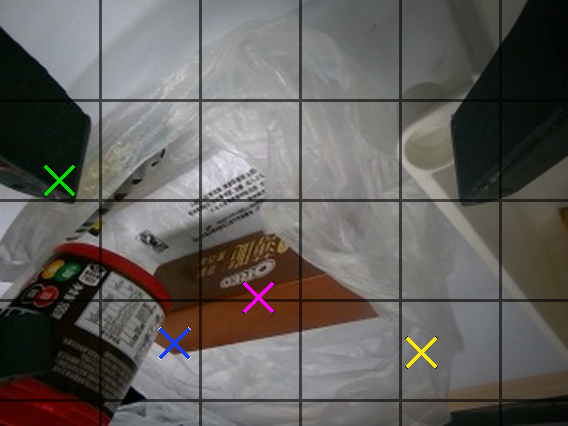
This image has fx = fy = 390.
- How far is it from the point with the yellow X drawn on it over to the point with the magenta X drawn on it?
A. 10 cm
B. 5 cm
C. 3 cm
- A
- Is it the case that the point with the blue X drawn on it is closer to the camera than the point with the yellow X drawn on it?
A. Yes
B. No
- B
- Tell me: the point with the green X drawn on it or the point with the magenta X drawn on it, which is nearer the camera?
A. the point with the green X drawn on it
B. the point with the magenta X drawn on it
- A
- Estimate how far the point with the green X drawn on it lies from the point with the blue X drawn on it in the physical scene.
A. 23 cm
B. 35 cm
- A
